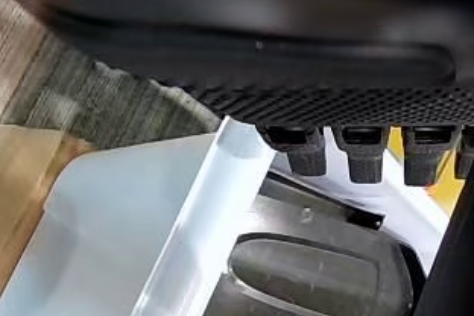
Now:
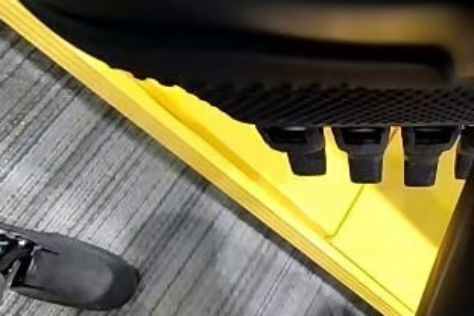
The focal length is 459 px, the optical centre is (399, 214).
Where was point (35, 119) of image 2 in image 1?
out of view
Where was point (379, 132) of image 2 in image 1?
on the gripper
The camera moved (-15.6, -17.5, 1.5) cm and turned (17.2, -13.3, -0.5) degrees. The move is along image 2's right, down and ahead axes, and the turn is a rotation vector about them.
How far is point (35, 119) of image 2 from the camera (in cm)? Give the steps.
Match in image 1: out of view, so can't triangulate
Estimated depth ~ 47.1 cm
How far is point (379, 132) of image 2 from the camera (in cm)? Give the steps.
Match in image 1: it moves with the camera, so can't triangulate
Estimated depth ~ 13.7 cm
